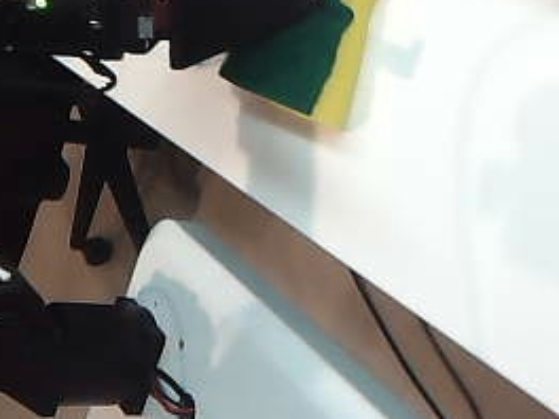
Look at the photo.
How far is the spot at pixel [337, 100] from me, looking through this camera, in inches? 18 inches.
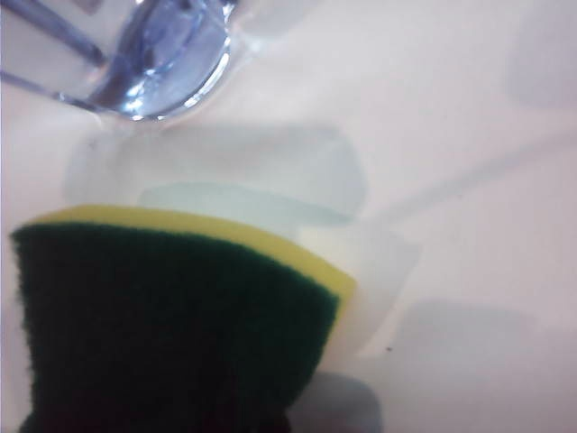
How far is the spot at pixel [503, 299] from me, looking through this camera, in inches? 3 inches.
